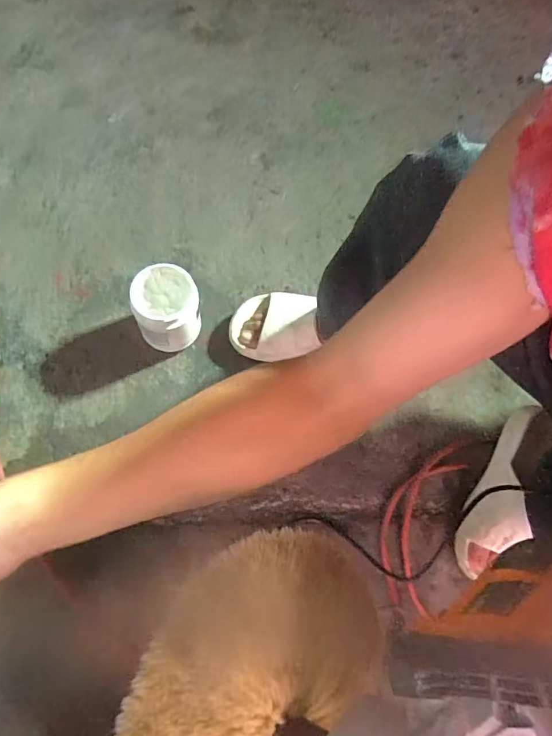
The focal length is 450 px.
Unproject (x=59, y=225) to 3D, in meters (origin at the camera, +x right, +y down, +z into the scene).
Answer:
(-0.395, -0.261, 0.796)

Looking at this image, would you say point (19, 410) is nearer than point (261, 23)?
Yes

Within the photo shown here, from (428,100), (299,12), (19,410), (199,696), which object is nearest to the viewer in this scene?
(199,696)

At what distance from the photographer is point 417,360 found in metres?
0.293

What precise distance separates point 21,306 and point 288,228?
19.33 inches

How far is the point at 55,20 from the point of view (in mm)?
936

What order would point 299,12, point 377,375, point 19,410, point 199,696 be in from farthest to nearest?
point 299,12 > point 19,410 > point 377,375 > point 199,696

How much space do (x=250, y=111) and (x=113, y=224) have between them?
36.6 centimetres

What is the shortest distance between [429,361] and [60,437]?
60.8 cm

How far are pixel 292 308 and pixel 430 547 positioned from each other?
42.9 centimetres

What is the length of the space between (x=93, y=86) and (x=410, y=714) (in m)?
1.088

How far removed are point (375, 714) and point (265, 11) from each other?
1276 mm

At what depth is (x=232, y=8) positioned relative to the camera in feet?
2.977

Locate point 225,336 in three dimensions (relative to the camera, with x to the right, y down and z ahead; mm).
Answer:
(-86, -55, 761)

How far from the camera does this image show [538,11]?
0.994 metres

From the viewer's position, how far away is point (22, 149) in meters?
0.800

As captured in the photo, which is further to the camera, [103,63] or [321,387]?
[103,63]

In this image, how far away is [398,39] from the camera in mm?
945

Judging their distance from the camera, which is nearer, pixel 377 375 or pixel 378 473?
pixel 377 375

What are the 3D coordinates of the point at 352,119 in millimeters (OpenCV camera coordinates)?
(159, -519, 918)

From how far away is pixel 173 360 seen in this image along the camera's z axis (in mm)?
741

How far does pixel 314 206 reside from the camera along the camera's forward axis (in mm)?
856

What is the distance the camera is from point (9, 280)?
755 mm
